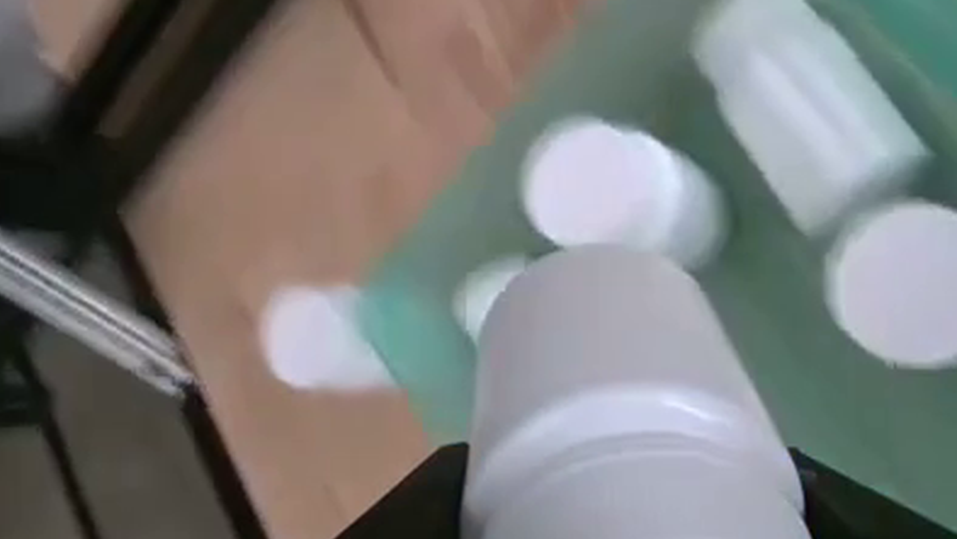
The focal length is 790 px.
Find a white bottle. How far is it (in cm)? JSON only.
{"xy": [839, 154], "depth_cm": 21.3}
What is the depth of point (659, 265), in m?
0.118
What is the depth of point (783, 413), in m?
0.260
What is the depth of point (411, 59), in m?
0.336
